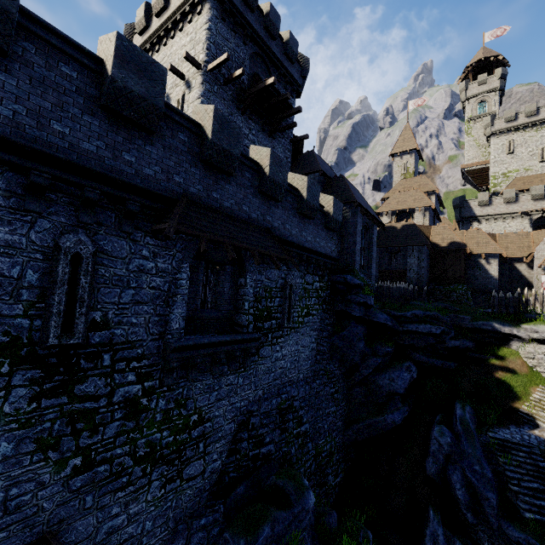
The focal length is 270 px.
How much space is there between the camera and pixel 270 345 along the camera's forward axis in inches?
503

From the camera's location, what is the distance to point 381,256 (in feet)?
99.6

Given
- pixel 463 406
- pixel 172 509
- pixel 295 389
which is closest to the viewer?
pixel 172 509

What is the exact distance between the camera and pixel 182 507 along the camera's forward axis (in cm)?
909

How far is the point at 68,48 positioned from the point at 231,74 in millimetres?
13566

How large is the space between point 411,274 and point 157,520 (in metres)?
27.6

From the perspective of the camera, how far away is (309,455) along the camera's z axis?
1416cm

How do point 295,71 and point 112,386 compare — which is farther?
point 295,71

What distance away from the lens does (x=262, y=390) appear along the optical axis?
1236 cm

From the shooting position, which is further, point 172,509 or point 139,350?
point 172,509

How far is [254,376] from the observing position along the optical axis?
1189 centimetres

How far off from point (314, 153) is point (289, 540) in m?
24.8

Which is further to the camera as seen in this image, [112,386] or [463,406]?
[463,406]

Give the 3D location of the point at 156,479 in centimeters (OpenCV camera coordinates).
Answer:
(-356, 636, 835)

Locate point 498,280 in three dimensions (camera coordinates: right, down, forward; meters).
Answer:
(25.54, 0.91, 30.78)

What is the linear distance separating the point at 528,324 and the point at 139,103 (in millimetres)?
28050

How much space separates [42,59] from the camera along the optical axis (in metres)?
5.81

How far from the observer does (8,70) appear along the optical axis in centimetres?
541

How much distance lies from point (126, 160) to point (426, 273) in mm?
29408

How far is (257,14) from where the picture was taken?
19578mm

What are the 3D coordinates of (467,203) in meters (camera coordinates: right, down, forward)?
(31.02, -11.02, 43.25)

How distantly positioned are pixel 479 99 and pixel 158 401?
69.8m

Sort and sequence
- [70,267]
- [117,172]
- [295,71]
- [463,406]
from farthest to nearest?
[295,71] → [463,406] → [117,172] → [70,267]
